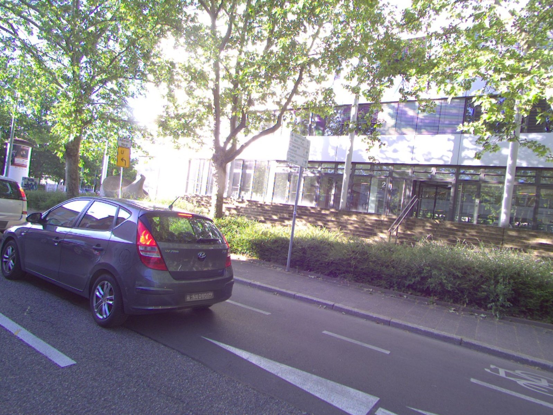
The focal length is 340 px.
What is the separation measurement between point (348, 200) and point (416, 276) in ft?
49.6

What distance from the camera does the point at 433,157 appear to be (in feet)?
64.0

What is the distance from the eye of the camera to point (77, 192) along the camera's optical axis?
58.5 ft

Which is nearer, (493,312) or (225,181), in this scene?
(493,312)

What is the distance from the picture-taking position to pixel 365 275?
8.35m

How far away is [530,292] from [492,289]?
2.17 feet

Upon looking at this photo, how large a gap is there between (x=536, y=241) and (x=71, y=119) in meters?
20.6

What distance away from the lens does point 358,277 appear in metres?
8.44

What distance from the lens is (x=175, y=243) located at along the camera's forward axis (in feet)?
13.6

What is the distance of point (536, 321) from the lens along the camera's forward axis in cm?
629

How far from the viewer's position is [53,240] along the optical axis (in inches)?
188

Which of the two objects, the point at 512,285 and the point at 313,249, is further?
the point at 313,249

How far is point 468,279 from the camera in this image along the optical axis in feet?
23.4

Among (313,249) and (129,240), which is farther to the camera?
(313,249)

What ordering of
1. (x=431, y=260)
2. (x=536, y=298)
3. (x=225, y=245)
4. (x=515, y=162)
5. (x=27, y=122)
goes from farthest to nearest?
(x=27, y=122)
(x=515, y=162)
(x=431, y=260)
(x=536, y=298)
(x=225, y=245)

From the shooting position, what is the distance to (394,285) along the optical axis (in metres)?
7.98

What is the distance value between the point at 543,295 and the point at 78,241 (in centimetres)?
788

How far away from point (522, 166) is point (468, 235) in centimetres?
652

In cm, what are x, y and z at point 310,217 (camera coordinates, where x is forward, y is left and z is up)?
(1798, -184, -52)

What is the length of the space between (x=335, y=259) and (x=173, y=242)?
18.0ft

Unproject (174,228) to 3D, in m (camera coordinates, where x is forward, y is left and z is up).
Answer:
(4.24, 1.25, -0.25)

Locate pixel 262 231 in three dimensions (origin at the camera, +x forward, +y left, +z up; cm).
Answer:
(1057, 44, -71)

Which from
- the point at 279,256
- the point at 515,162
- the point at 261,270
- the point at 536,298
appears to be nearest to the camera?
the point at 536,298
